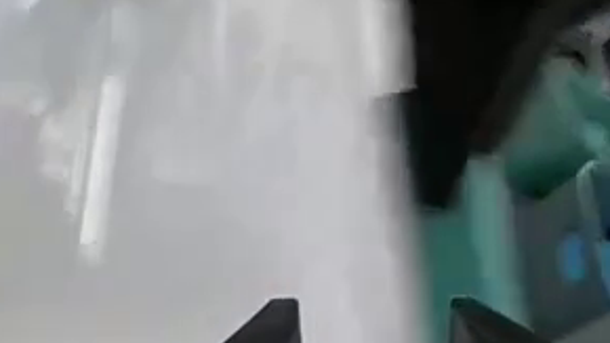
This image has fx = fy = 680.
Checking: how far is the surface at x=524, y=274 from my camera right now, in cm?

38.5 cm

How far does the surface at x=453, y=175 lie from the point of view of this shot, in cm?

18.2 cm

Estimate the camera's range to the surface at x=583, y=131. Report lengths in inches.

15.7 in

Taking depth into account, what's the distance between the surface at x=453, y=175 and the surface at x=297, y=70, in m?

0.205 m

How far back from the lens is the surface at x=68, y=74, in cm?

28.1 cm

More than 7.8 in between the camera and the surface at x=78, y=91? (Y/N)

Y

